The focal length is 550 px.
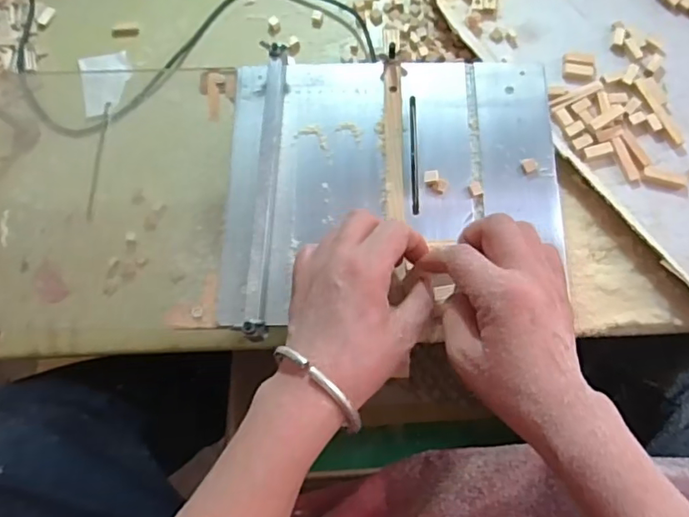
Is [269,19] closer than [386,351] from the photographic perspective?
No

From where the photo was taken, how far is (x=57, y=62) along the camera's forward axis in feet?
1.989

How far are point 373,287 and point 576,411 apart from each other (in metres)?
0.135

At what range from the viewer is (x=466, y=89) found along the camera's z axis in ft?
1.500

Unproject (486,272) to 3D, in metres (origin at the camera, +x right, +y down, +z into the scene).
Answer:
(0.085, 0.008, 0.322)

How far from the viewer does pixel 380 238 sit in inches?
13.89

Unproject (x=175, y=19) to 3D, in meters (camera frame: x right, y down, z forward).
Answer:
(-0.182, -0.262, 0.610)

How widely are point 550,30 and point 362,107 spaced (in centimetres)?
24.6

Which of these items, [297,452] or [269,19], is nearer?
[297,452]

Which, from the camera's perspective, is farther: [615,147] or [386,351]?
[615,147]

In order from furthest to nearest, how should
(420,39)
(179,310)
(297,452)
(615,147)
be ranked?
(420,39)
(615,147)
(179,310)
(297,452)

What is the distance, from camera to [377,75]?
1.526ft

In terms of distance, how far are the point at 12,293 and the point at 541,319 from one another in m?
0.478

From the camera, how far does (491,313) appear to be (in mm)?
311

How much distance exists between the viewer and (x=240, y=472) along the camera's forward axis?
303 millimetres

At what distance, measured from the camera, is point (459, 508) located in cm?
42.2

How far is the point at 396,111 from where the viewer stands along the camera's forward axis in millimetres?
453

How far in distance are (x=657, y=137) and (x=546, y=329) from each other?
312 millimetres

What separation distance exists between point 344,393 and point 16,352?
1.194 feet

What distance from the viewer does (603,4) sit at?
1.801 ft

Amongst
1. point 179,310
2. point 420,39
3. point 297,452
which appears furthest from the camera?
point 420,39

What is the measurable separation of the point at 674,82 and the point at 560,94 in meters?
0.120

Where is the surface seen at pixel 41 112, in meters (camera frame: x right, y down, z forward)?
(-0.305, -0.149, 0.584)
